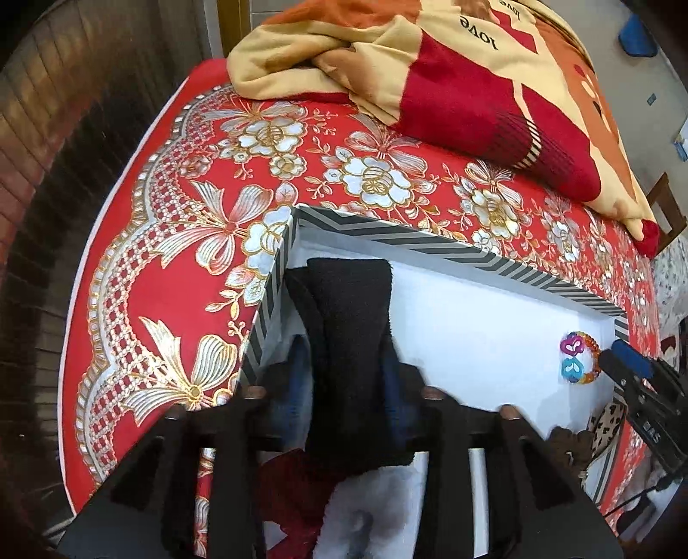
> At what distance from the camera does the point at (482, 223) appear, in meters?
I'd say 0.186 meters.
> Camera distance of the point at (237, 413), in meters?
About 0.067 meters from the camera.
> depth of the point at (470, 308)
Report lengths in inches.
Its depth is about 6.2 inches.
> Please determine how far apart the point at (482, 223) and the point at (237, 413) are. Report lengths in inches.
Around 8.0 inches, point to point.
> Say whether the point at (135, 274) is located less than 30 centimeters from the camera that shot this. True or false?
true
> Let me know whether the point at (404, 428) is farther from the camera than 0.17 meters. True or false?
false
